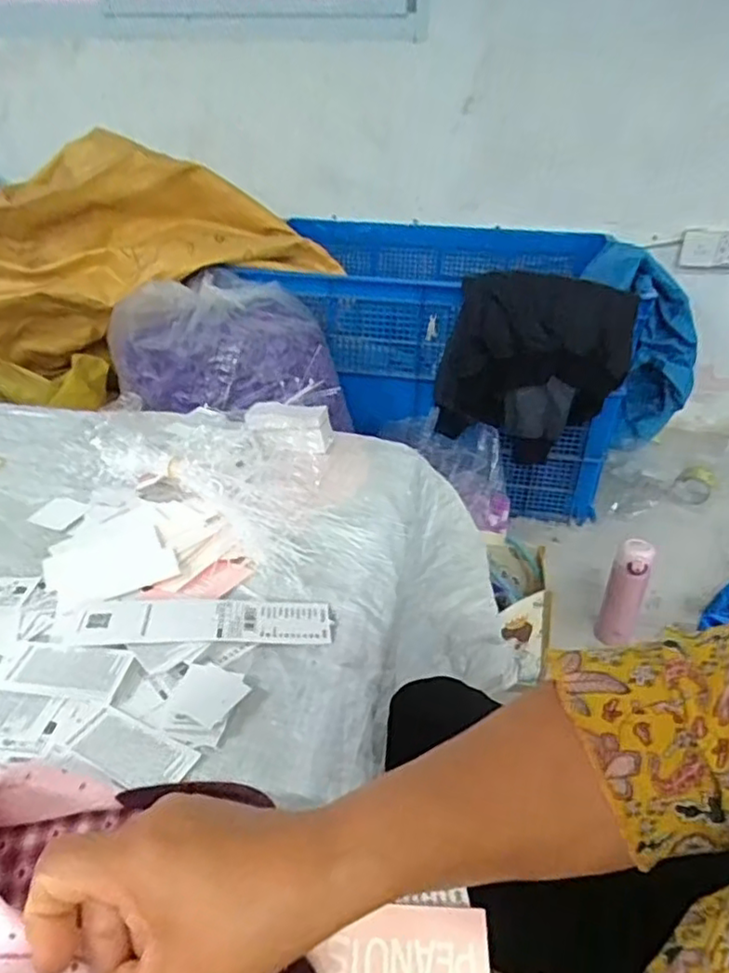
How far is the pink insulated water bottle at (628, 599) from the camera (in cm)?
115.8
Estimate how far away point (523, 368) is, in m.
1.209
